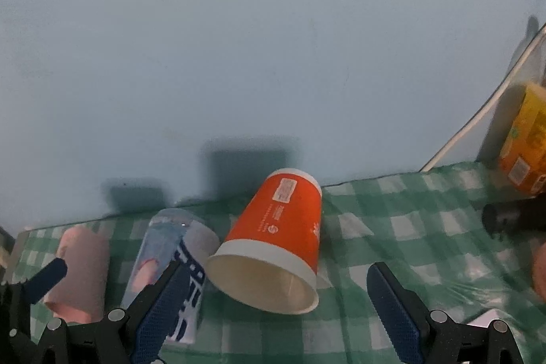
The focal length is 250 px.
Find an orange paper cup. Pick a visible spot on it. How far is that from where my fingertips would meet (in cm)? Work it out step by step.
Where the fingertips would meet: pixel (281, 267), depth ~ 12.9 cm
Orange paper cup: pixel (265, 248), depth ~ 14.6 cm
Forward = object depth - fingertip depth = 14.6 - 12.9 = 1.7 cm
Right of the fingertips ~ -0.9 cm
Down from the fingertips ~ -0.7 cm
Straight-line distance = sqrt(forward**2 + right**2 + down**2) = sqrt(1.7**2 + (-0.9)**2 + (-0.7)**2) = 2.0 cm
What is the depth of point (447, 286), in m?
0.177
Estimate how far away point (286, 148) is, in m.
0.240
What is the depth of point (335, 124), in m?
0.222
